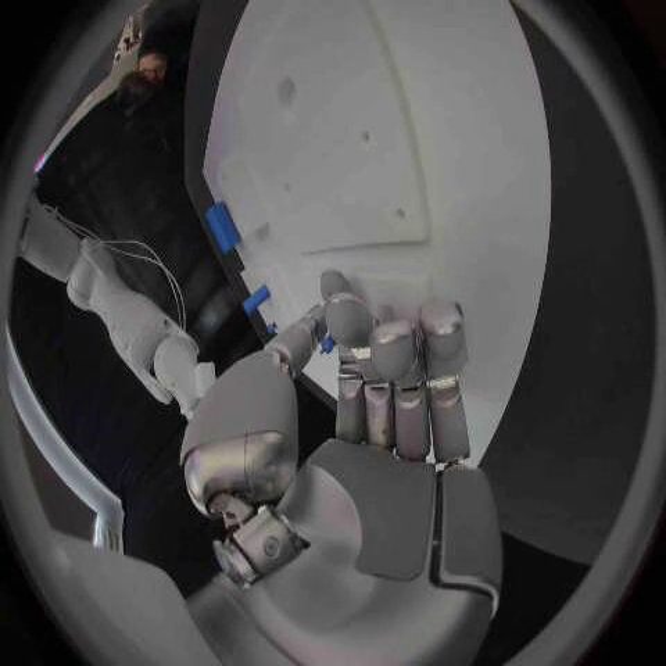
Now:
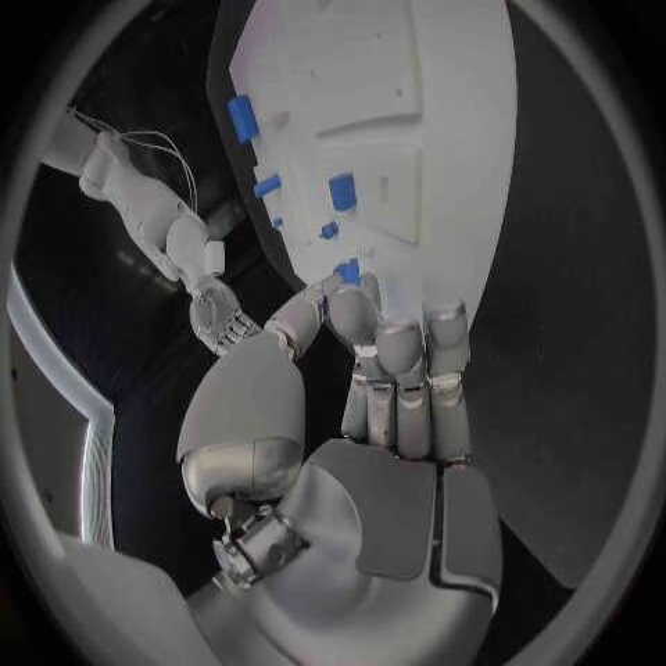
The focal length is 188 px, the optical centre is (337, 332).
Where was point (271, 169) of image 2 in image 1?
[258, 279]
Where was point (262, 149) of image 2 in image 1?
[247, 255]
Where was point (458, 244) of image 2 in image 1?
[478, 363]
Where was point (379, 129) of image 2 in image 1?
[377, 250]
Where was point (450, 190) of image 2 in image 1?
[467, 314]
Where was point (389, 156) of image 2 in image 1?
[393, 284]
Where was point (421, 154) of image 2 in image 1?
[430, 277]
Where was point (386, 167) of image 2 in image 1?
[391, 296]
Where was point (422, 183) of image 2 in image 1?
[434, 308]
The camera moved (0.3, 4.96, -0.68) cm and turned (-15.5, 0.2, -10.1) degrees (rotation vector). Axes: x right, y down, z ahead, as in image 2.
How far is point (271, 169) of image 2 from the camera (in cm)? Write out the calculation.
Match in image 1: (258, 279)
Lens distortion: too large to triangulate
Depth ≈ 23.3 cm
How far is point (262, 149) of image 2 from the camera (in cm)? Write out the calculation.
Match in image 1: (247, 255)
Lens distortion: too large to triangulate
Depth ≈ 23.5 cm
